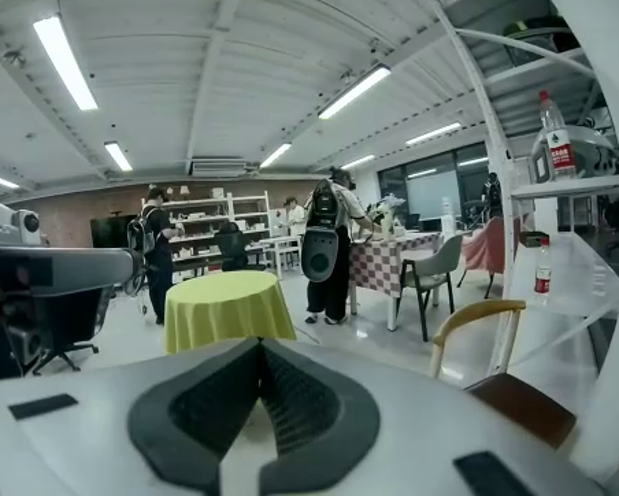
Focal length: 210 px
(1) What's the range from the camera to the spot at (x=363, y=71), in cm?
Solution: The camera is 224.4 centimetres from the spot at (x=363, y=71).
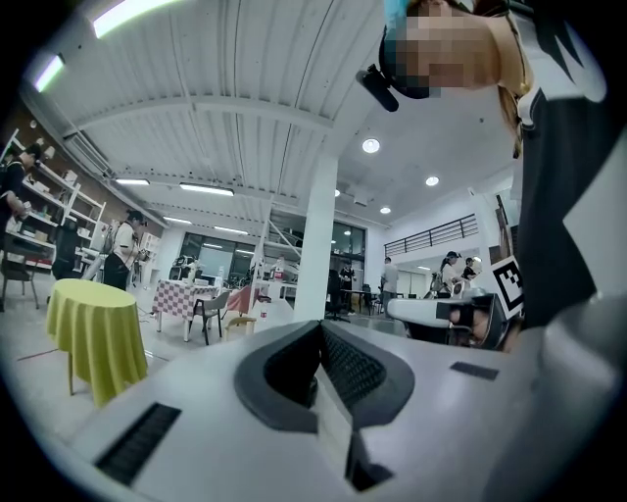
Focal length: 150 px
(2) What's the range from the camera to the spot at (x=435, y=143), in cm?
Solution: The camera is 309.6 centimetres from the spot at (x=435, y=143).
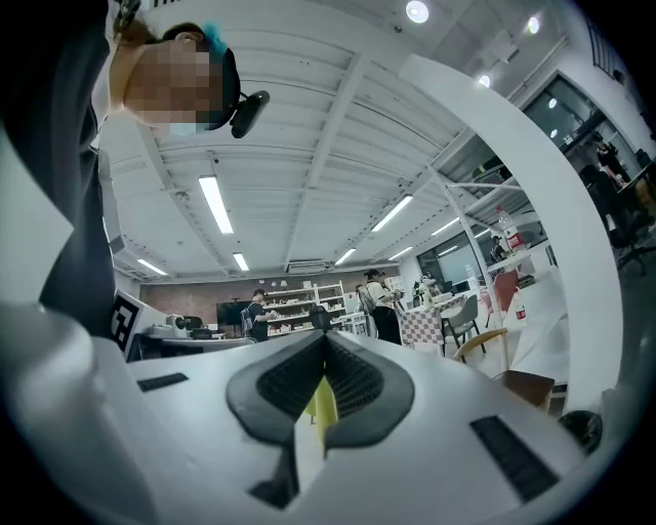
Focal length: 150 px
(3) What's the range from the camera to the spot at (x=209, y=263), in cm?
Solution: The camera is 407.0 centimetres from the spot at (x=209, y=263).
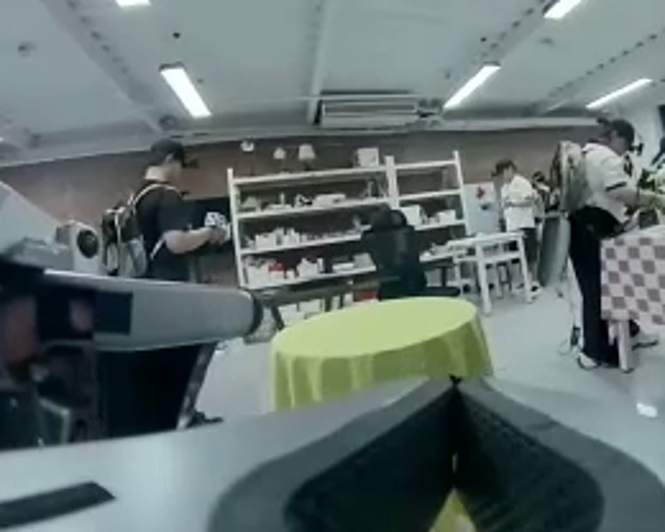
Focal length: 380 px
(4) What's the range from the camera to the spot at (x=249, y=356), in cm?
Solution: The camera is 391.0 centimetres from the spot at (x=249, y=356).
